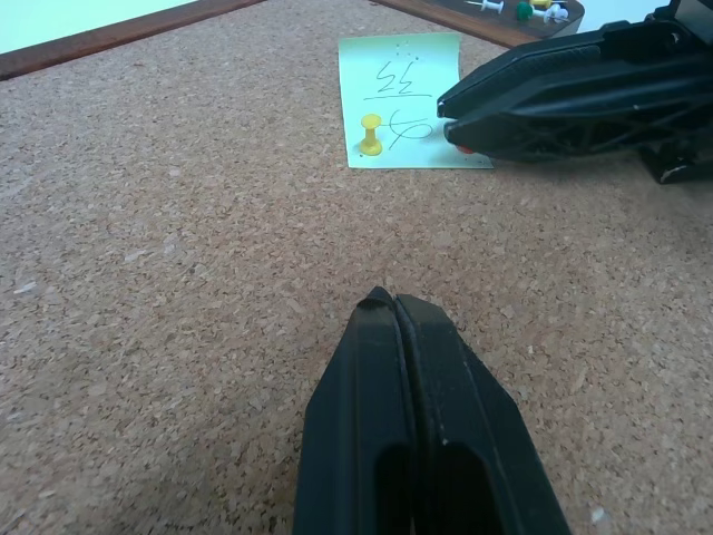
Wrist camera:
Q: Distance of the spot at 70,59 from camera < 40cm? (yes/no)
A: yes
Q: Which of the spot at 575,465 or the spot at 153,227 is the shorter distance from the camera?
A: spot at 575,465
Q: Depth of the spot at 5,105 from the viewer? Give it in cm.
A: 15.8
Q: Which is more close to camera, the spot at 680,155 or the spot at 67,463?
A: spot at 67,463
